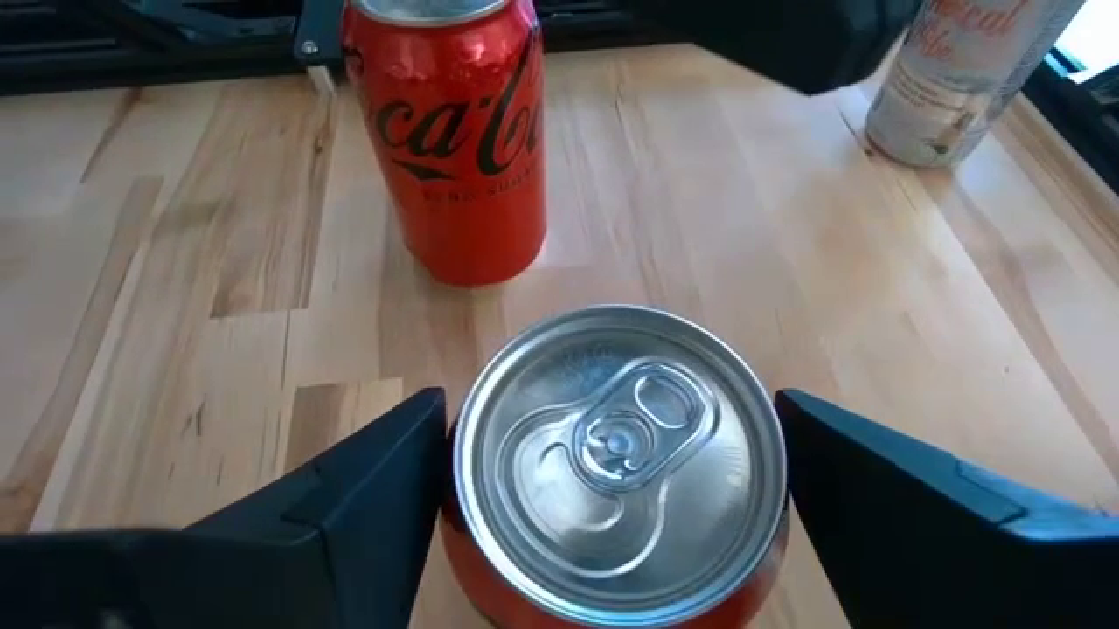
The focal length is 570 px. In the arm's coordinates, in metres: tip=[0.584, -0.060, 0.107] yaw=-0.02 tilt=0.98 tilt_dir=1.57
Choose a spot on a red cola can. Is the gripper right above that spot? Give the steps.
Red cola can: pixel (611, 472)
Where the gripper would land: (624, 412)
Offset right in the image ≈ -0.003 m
Offset up in the image ≈ -0.014 m
Image right, in the arm's axes = (cos(yaw), sin(yaw)) = (cos(-0.02), sin(-0.02)) = (1.000, -0.020)
Image up, in the arm's axes = (-sin(yaw), cos(yaw)) = (0.020, 1.000)
Move = offset right * image right + offset up * image up = -0.003 * (1.000, -0.020) + (-0.014) * (0.020, 1.000) = (-0.003, -0.014) m
Target = tip + move = (0.584, -0.060) + (-0.003, -0.014) = (0.581, -0.074) m
Length of the move = sqrt((-0.003)^2 + (-0.014)^2) = 0.014 m
Lined up (within 0.02 m)? 0.014 < 0.02, so yes
